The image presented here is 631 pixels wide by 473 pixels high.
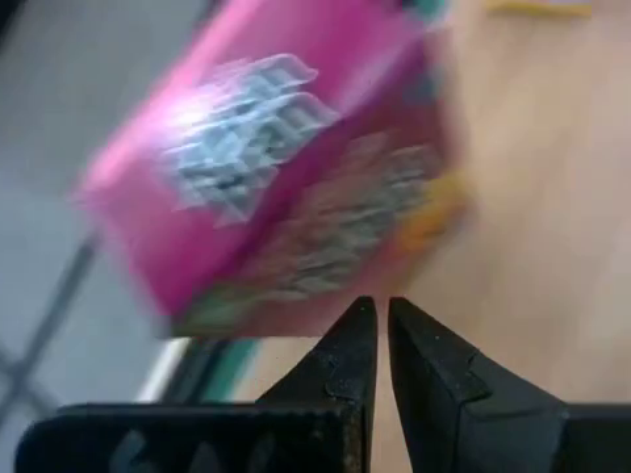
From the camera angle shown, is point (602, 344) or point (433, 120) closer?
point (433, 120)

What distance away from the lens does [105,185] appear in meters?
0.081

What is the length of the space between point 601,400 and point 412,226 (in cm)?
10.0

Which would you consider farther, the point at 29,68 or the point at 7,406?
the point at 29,68

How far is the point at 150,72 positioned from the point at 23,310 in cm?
93.1

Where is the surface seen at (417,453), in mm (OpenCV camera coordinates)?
(19, 40, 77)

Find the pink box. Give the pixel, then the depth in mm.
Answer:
(287,171), 70 mm

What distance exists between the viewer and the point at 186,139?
0.241 feet

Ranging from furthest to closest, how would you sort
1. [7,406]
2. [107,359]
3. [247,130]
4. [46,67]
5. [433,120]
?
[46,67] → [7,406] → [107,359] → [433,120] → [247,130]

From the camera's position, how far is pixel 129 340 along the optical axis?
130.2 centimetres

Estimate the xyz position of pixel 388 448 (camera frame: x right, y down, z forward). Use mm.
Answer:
(29, 85, 168)

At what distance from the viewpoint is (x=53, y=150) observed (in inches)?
64.18

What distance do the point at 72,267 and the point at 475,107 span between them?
5.119ft

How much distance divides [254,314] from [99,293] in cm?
147.1

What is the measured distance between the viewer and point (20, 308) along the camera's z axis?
151.9cm

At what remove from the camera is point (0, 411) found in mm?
1452

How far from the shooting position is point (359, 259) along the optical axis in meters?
0.109

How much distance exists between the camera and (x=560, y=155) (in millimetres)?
166
